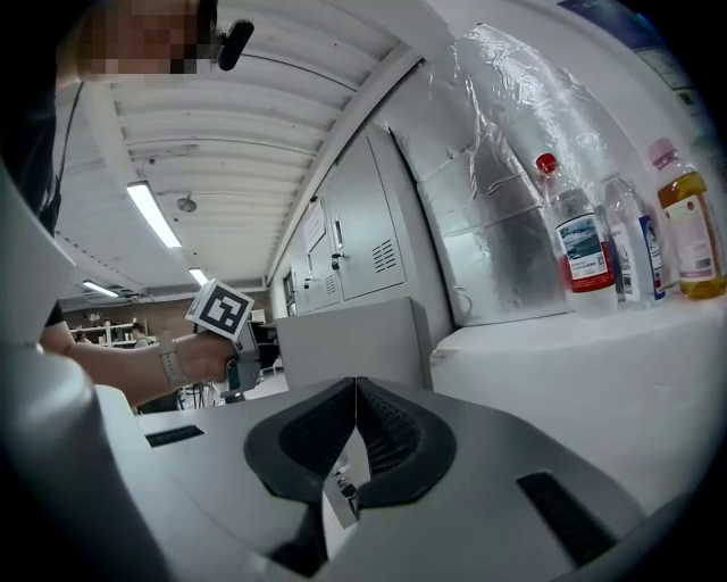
- the door located at (367, 233) distance to camera: 42.7 centimetres
- pixel (378, 267) distance to camera: 40.4 centimetres
- pixel (350, 372) distance to camera: 23.7 centimetres
- pixel (511, 289) distance to camera: 24.2 centimetres
- pixel (265, 180) distance to camera: 150.3 centimetres
- pixel (391, 423) distance to camera: 6.6 centimetres
